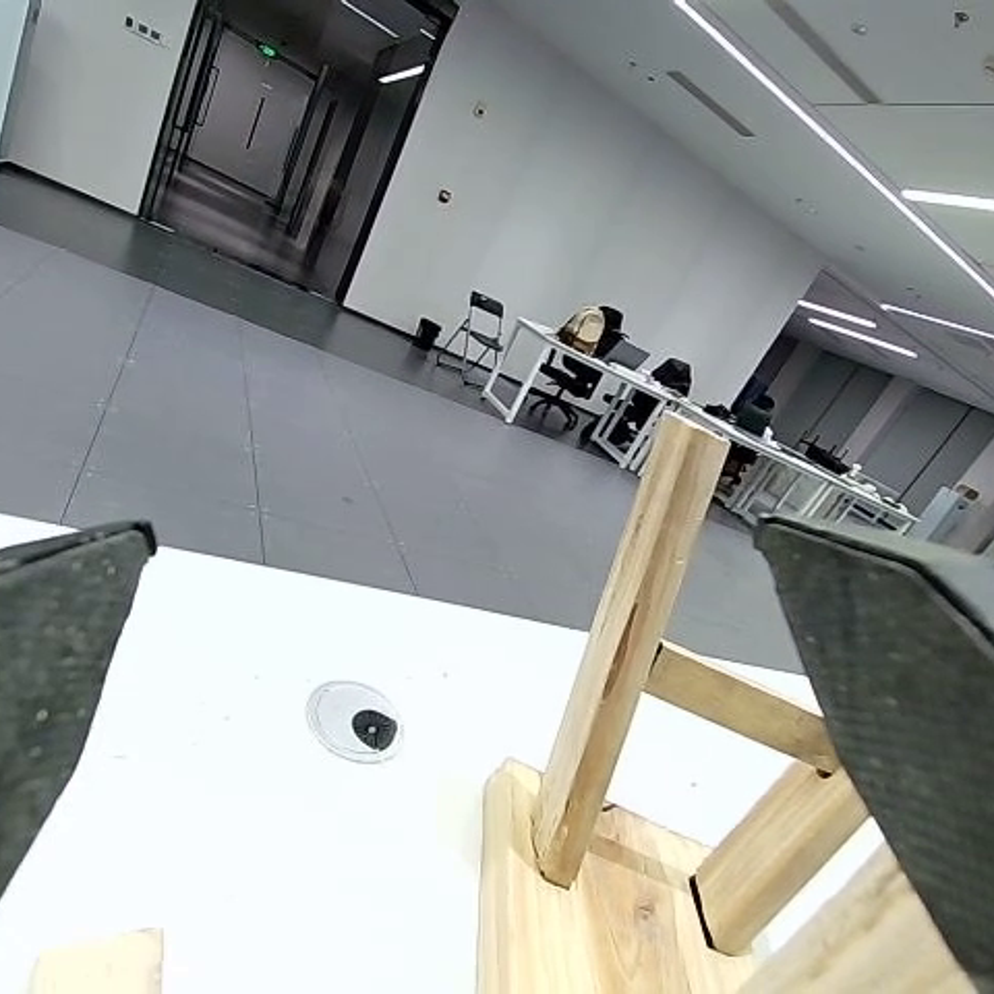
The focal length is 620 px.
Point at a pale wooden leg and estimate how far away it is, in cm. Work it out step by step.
Location: (676, 487)
Opposite edges: (542, 875), (698, 426)
Span in the image = √((698 - 542)² + (875 - 426)²) = 475 px
Real span ≈ 22.8 cm
Depth = focal length × real span / span in the image = 620 × 22.8 / 475 = 29.8 cm
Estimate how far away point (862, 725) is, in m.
0.071
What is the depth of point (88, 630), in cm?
7.9
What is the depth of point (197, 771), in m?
0.288
